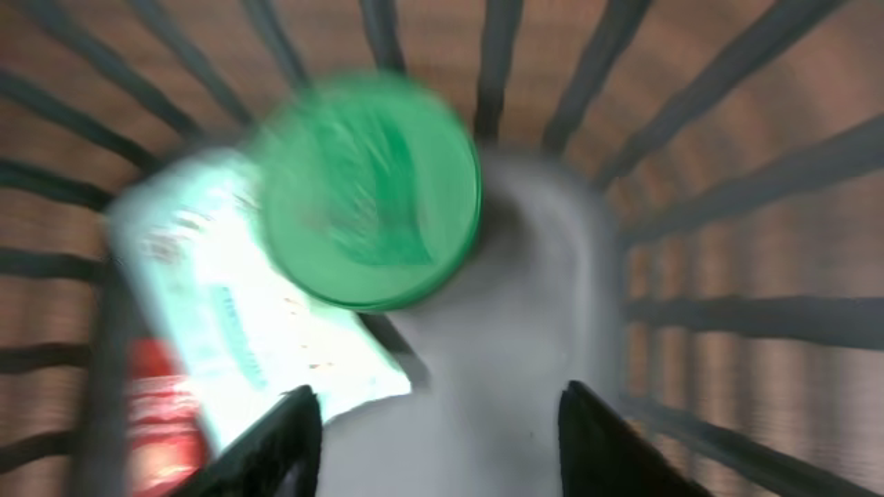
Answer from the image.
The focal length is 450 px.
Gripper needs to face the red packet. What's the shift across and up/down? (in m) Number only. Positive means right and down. (-0.121, 0.090)
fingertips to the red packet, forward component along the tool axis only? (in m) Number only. 0.067
